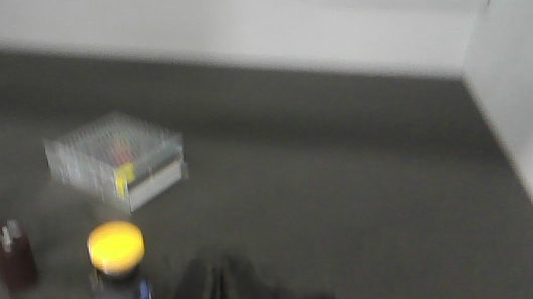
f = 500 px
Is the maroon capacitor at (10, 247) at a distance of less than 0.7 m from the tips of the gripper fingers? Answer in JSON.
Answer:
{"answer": true}
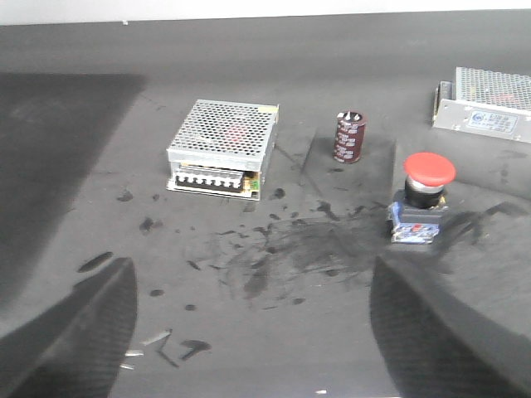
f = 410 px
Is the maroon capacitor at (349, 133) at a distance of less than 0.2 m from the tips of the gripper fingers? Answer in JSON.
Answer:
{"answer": false}
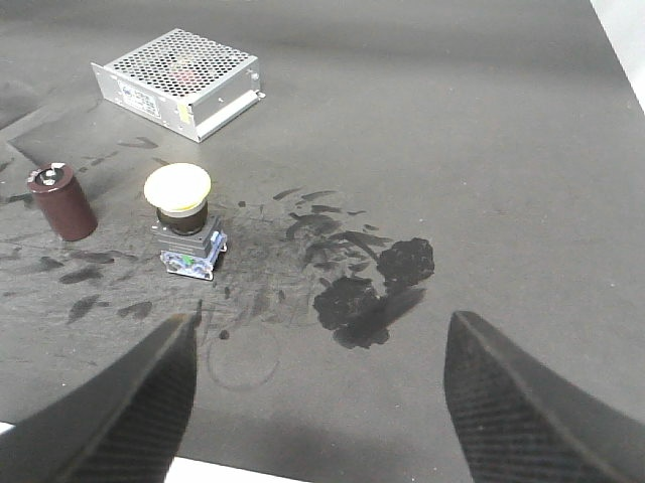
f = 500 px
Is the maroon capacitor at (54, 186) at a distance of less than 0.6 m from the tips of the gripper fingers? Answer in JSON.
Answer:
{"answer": true}
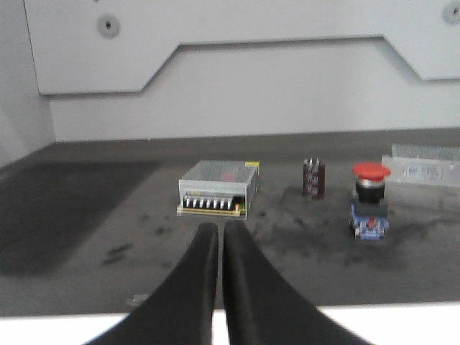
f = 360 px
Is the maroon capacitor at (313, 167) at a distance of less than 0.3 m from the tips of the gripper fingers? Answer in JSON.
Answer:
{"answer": false}
